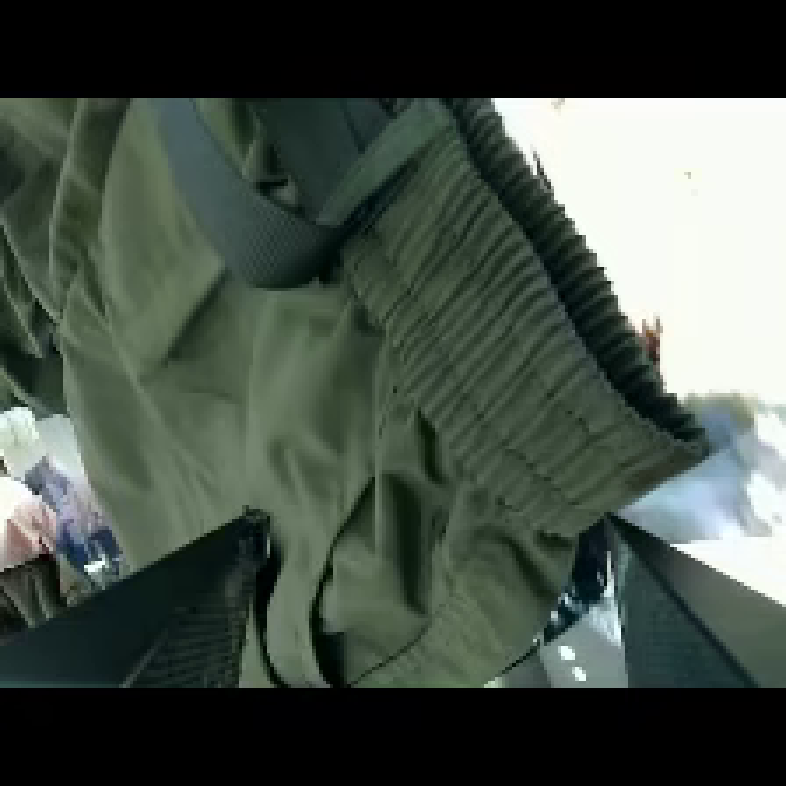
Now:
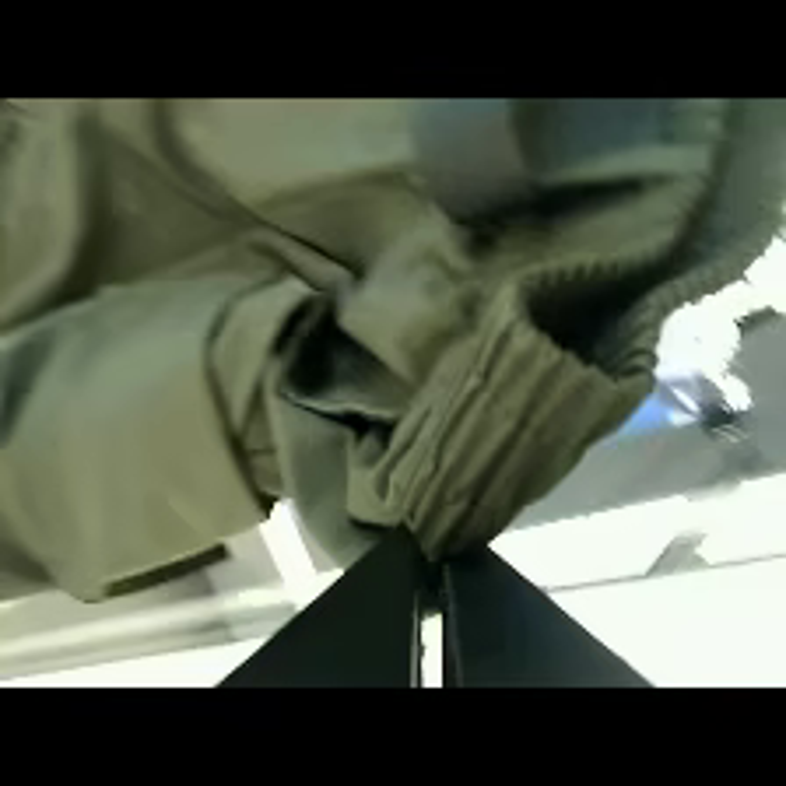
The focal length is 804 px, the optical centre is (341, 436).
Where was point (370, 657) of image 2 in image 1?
on the gripper
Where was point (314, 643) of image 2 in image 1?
on the gripper
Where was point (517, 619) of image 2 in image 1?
on the gripper
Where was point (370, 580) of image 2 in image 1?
on the gripper
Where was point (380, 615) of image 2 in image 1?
on the gripper
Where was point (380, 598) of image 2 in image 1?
on the gripper
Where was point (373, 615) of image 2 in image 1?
on the gripper
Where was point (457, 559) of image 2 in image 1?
on the gripper
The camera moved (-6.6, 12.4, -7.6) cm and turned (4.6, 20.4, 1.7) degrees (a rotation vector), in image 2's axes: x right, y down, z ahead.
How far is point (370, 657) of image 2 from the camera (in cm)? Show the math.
Match in image 1: it moves with the camera, so can't triangulate
Depth by eye ≈ 10.4 cm
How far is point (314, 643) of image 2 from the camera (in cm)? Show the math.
Match in image 1: it moves with the camera, so can't triangulate
Depth by eye ≈ 10.8 cm
